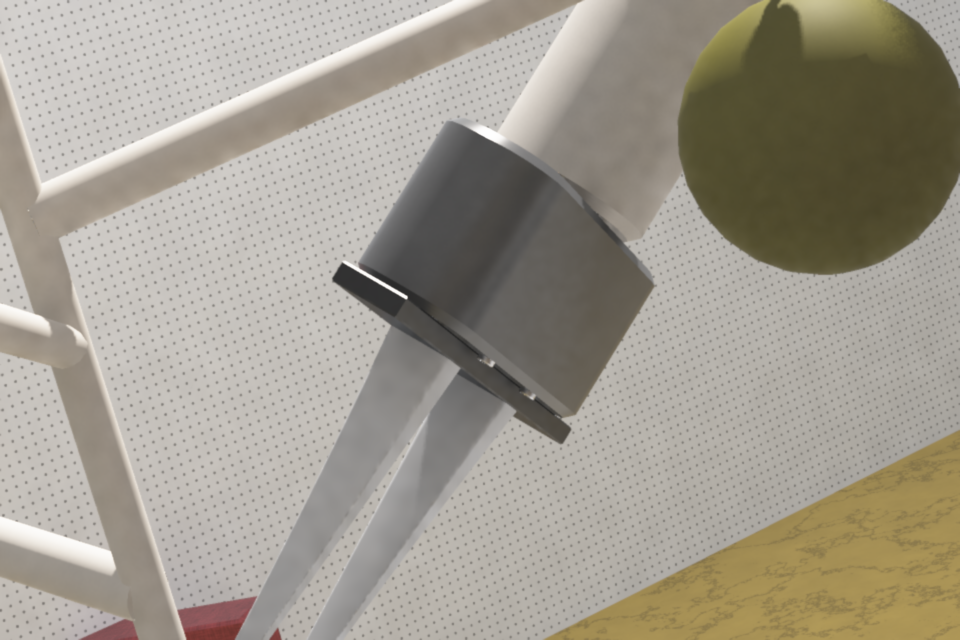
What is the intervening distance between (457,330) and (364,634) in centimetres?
254.3

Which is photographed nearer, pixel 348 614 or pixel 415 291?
pixel 415 291

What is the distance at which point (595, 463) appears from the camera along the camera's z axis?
3.337 m

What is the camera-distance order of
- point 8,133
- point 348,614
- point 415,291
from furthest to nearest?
point 348,614, point 415,291, point 8,133

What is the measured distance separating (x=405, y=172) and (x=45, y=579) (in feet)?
8.709

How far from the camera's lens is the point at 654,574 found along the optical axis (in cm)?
339.3

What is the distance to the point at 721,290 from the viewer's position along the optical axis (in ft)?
11.319

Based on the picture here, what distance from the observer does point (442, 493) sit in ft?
2.279

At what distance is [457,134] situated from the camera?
0.641 m

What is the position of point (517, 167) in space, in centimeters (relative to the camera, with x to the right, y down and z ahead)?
(1.0, -3.9, 63.4)

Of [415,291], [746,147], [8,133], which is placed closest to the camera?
[8,133]

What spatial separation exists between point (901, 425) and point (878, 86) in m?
3.152

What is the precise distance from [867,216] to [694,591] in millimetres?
2807

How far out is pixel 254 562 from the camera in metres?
3.060

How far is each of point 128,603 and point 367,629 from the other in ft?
8.718

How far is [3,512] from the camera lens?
288.1cm

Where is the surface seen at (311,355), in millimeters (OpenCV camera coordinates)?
(-210, 44, 3099)

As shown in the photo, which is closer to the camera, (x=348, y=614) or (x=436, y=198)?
(x=436, y=198)

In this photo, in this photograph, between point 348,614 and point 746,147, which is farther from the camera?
point 348,614

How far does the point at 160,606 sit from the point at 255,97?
10.7 cm

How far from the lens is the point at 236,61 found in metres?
3.038

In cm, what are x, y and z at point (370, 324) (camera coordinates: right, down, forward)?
(-13.8, 0.6, 314.5)

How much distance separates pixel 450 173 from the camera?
2.092 feet
